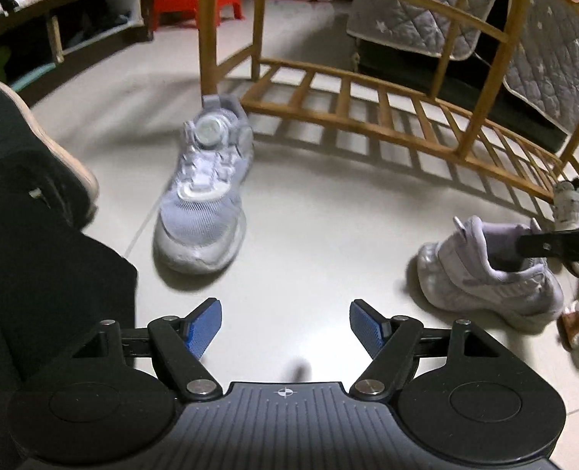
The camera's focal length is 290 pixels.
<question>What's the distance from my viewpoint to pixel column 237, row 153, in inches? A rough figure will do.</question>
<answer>Roughly 10in.</answer>
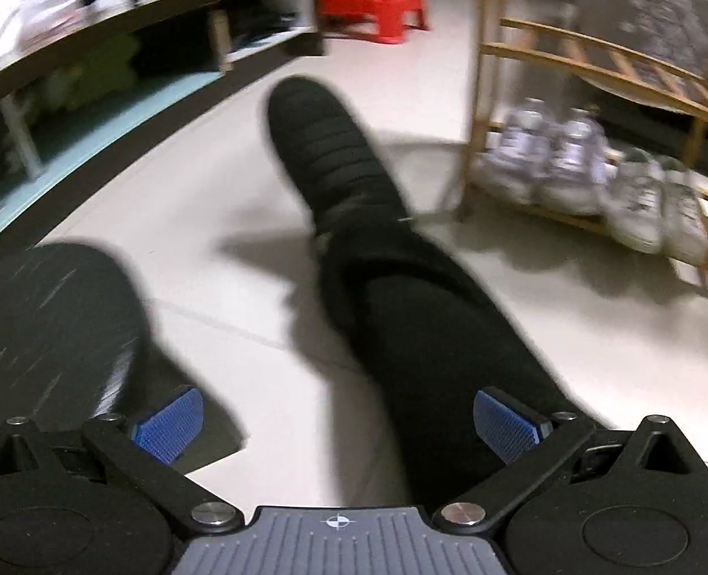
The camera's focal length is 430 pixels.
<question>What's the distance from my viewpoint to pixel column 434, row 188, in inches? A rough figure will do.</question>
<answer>Roughly 25in.</answer>
